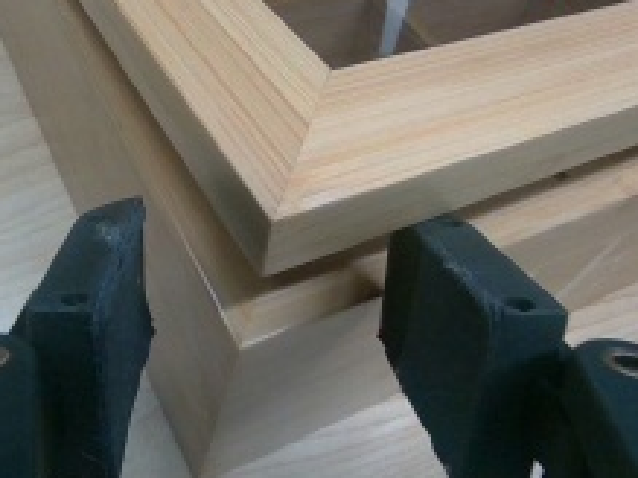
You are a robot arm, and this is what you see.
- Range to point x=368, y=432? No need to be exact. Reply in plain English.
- The depth of point x=368, y=432 is 17 cm.
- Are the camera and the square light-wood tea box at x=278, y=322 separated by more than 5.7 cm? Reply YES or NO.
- YES
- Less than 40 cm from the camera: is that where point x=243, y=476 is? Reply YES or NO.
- YES
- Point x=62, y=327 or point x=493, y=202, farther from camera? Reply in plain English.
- Looking at point x=62, y=327 and point x=493, y=202, the one further back is point x=493, y=202.
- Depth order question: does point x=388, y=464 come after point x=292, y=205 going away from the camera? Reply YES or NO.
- YES
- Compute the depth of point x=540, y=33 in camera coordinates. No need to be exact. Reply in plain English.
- The estimated depth of point x=540, y=33 from the camera is 11 cm.
